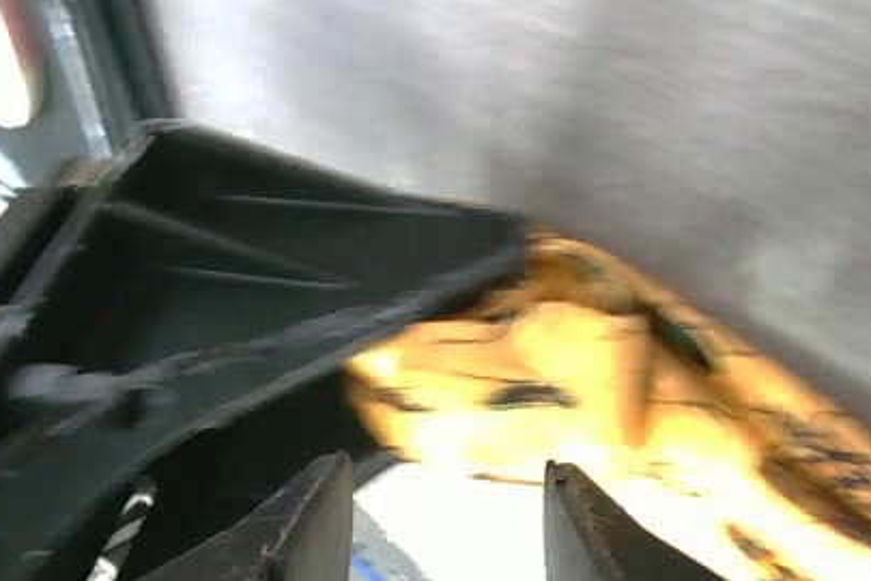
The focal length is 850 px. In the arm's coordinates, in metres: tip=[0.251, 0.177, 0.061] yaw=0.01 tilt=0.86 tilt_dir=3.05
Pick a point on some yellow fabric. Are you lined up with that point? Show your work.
Yellow fabric: pixel (588, 366)
Where the gripper would land if lowered vertically: (555, 402)
Gap right in the image ≈ 0.003 m
Gap up in the image ≈ 0.009 m
Image right, in the arm's axes = (cos(yaw), sin(yaw)) = (cos(0.01), sin(0.01)) = (1.000, 0.010)
Image up, in the arm's axes = (-sin(yaw), cos(yaw)) = (-0.010, 1.000)
Move = gap right * image right + gap up * image up = 0.003 * (1.000, 0.010) + 0.009 * (-0.010, 1.000) = (0.003, 0.009) m
New position = tip + move = (0.251, 0.177) + (0.003, 0.009) = (0.254, 0.186) m
Length of the move = sqrt(0.003^2 + 0.009^2) = 0.009 m
Lined up (within 0.02 m)? 0.009 < 0.02, so yes
